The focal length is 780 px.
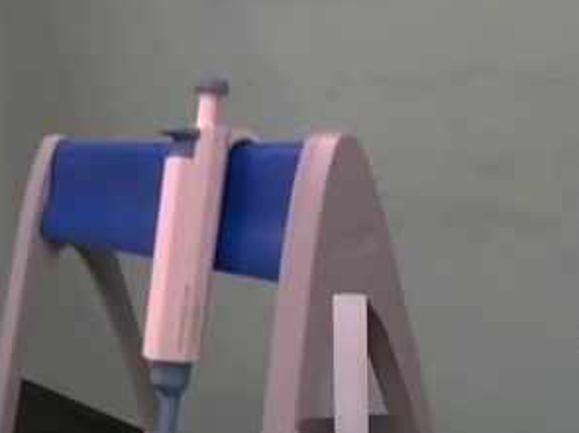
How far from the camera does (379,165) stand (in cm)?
82.1

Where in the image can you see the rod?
(348, 404)

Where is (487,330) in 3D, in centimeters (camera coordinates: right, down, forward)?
(19.5, 11.1, 76.4)

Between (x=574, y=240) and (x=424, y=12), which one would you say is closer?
(x=574, y=240)

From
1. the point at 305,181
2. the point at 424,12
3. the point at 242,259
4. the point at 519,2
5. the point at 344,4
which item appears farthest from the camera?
the point at 344,4

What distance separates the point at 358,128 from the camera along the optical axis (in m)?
0.83

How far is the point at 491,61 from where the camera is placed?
71.4 centimetres

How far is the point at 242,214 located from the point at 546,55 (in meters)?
0.40

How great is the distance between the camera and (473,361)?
2.560 feet

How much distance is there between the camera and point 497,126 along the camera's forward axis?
720 mm

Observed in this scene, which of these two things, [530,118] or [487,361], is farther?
[487,361]

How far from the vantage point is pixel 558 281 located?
2.313 feet

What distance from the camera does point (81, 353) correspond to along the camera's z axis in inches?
51.68

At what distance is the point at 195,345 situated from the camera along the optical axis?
1.298 feet

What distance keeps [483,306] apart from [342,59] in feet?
0.98

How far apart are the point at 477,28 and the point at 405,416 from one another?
43.2 centimetres

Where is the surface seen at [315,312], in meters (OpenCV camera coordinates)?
(0.012, 0.043, 0.354)

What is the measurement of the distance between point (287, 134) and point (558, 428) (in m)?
0.43
